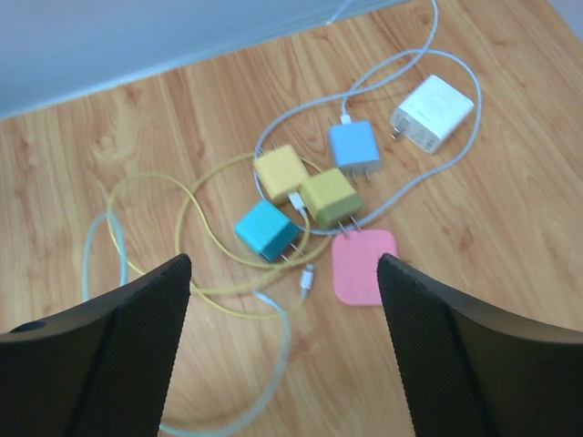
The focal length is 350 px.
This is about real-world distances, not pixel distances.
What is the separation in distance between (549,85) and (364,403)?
38.4 cm

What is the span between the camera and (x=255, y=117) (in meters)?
0.369

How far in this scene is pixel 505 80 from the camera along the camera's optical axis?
0.384 meters

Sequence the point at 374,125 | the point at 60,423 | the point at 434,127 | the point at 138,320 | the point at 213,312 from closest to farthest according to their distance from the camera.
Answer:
the point at 60,423
the point at 138,320
the point at 213,312
the point at 434,127
the point at 374,125

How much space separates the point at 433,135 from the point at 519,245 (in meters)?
0.130

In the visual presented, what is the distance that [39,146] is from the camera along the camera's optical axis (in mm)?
361

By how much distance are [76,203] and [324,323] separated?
0.262m

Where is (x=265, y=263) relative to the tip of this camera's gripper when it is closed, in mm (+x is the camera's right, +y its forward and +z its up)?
(-19, 170, -22)

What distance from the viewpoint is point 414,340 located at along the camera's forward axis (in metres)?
0.110

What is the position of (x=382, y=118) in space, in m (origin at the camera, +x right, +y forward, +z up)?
(0.099, 0.368, 0.103)

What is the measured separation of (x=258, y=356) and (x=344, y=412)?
0.082 m

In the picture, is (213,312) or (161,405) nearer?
(161,405)

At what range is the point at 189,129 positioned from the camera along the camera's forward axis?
0.366 meters

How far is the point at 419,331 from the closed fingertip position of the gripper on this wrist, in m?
0.061

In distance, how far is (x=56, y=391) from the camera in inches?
2.50

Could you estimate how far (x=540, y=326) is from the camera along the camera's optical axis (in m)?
0.077

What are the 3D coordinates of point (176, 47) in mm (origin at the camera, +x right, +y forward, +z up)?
(-137, 432, 209)

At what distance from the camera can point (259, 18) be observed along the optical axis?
0.436 m

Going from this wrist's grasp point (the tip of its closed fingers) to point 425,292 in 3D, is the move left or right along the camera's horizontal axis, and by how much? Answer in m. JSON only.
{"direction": "right", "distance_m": 0.041}

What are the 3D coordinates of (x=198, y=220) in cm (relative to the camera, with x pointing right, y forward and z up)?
(-8.4, 33.3, -0.4)

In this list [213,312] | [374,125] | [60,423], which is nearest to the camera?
[60,423]

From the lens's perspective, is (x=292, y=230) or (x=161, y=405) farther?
(x=292, y=230)

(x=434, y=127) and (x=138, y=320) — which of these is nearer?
(x=138, y=320)

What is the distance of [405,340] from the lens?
117 mm

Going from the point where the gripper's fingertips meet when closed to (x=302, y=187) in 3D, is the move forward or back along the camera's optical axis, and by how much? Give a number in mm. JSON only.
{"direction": "forward", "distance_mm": 165}

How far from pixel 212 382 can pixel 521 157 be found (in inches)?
14.28

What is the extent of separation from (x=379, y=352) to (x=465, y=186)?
0.591ft
